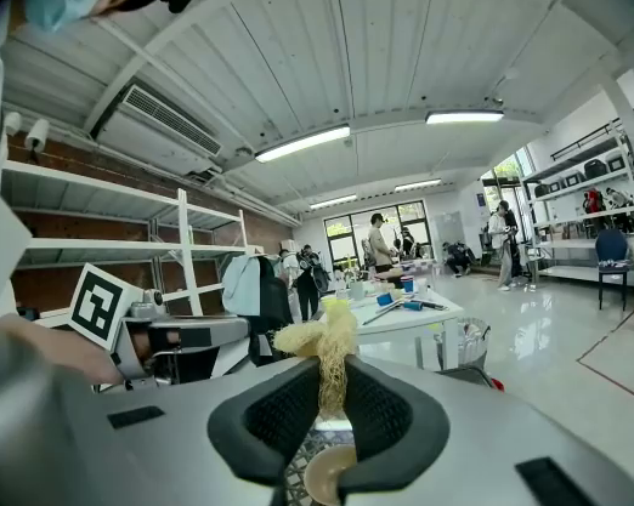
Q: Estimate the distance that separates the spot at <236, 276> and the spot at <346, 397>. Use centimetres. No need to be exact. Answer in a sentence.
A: Going straight from the spot at <236, 276> to the spot at <346, 397> covers 112 centimeters.
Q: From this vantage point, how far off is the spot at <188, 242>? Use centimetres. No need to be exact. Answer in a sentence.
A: The distance from the camera to the spot at <188, 242> comes out to 159 centimeters.
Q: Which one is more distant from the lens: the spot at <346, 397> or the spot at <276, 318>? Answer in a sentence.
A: Comparing how far the spot at <346, 397> and the spot at <276, 318> are from the camera, the farther is the spot at <276, 318>.
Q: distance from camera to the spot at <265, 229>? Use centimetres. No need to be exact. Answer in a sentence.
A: The z-distance from the camera to the spot at <265, 229> is 453 centimeters.
